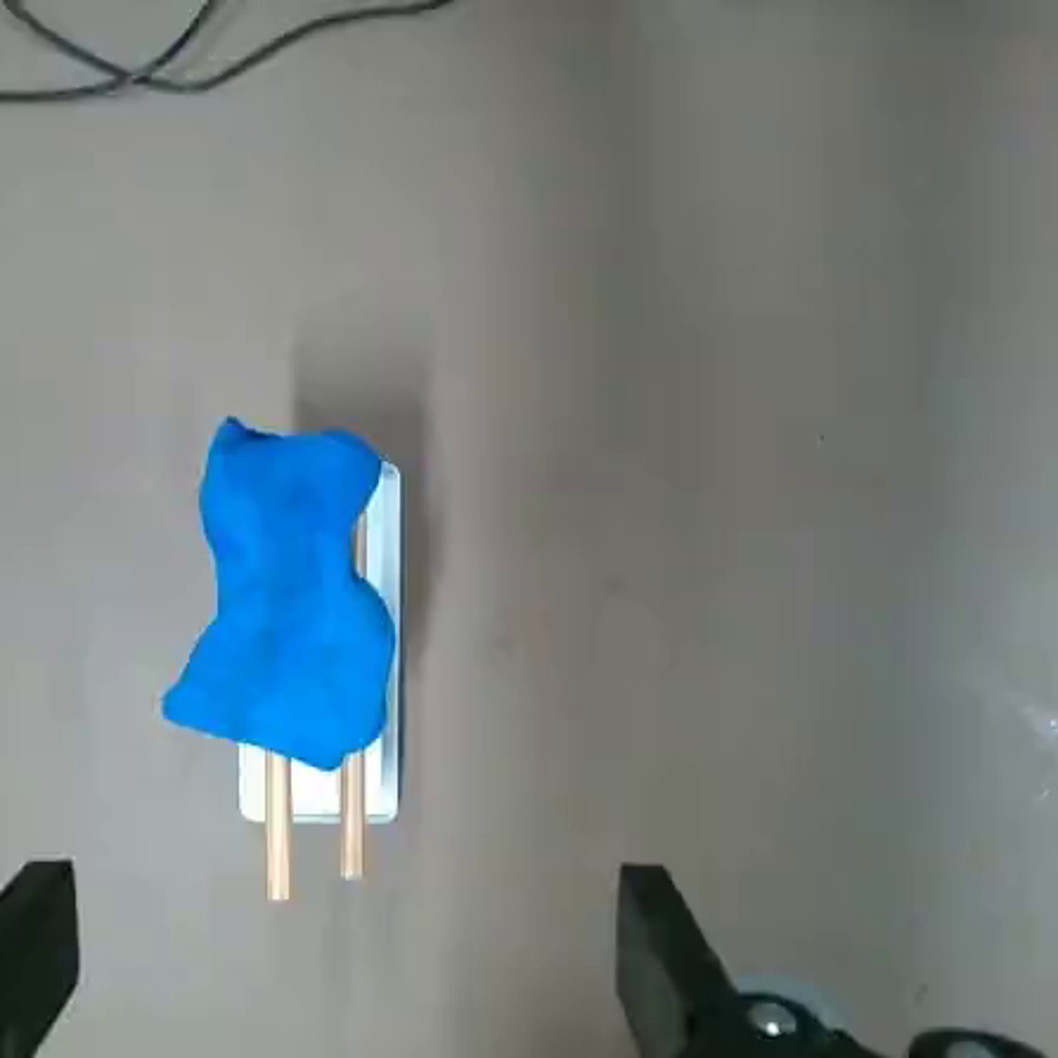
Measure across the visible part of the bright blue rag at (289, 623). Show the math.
True size ≈ 15.6 cm
Edges: (267, 749), (323, 434)
Size in the image = √((323 - 267)² + (749 - 434)²) = 320 px
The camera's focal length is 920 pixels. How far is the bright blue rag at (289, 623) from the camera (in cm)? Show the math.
Depth = focal length · true size / size in the image = 920 · 15.6 / 320 = 44.9 cm
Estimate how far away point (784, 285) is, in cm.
59.7
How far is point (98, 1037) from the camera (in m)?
0.62
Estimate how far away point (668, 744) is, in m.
0.62
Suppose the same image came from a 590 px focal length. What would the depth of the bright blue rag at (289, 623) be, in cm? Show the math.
Depth = focal length · true size / size in the image = 590 · 15.6 / 320 = 28.8 cm
